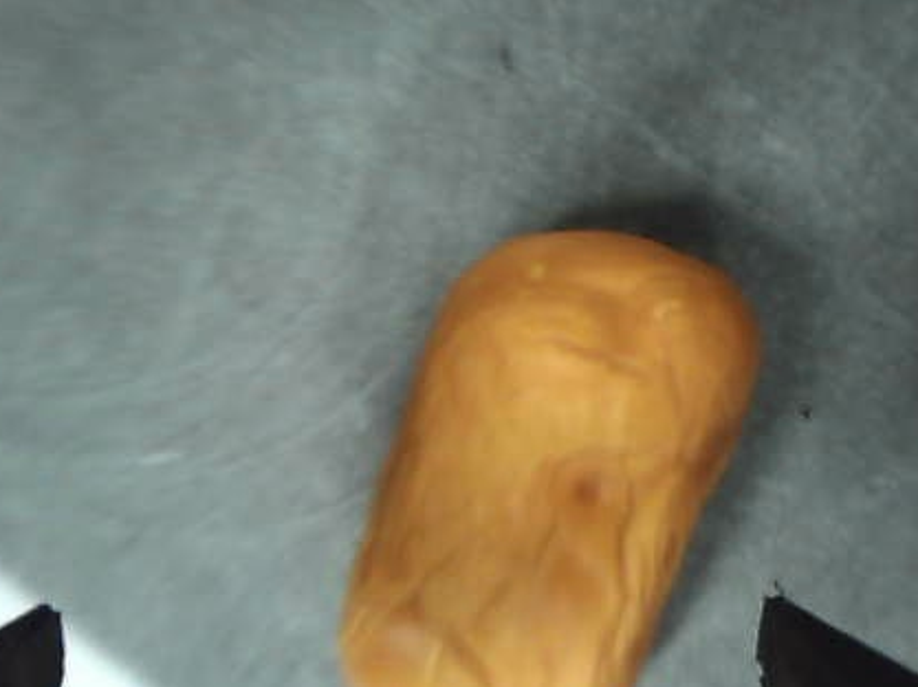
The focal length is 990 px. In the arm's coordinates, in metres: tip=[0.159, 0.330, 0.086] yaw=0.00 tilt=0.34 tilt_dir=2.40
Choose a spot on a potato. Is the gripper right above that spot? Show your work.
Potato: pixel (582, 388)
Going straight down, the gripper lands at: (440, 598)
Offset right in the picture: about 0.018 m
Offset up in the picture: about 0.030 m
Picture right, in the arm's axes = (cos(yaw), sin(yaw)) = (cos(0.00), sin(0.00)) = (1.000, 0.000)
Picture up, in the arm's axes = (-sin(yaw), cos(yaw)) = (0.000, 1.000)
Move = offset right * picture right + offset up * picture up = 0.018 * (1.000, 0.000) + 0.030 * (0.000, 1.000) = (0.018, 0.030) m
New position = tip + move = (0.159, 0.330) + (0.018, 0.030) = (0.177, 0.360) m
Distance to move = sqrt(0.018^2 + 0.030^2) = 0.035 m
Lined up (within 0.02 m)? 0.035 >= 0.02, so no
